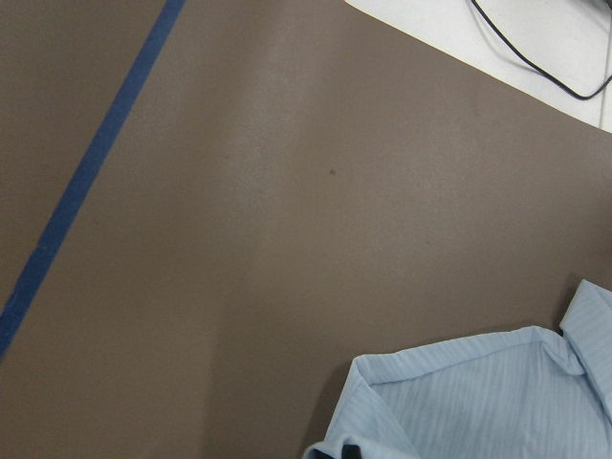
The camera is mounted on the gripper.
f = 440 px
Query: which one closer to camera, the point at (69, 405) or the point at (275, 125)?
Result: point at (69, 405)
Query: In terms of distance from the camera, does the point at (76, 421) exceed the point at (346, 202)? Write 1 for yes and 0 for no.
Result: 0
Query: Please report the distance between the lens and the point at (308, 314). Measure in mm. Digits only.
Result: 238
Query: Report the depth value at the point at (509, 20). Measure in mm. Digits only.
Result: 478
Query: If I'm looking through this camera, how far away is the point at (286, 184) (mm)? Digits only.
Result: 252
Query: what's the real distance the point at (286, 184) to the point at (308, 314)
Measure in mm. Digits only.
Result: 74
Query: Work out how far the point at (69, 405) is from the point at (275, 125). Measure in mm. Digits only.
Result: 176
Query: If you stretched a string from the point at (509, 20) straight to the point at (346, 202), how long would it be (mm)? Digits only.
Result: 361
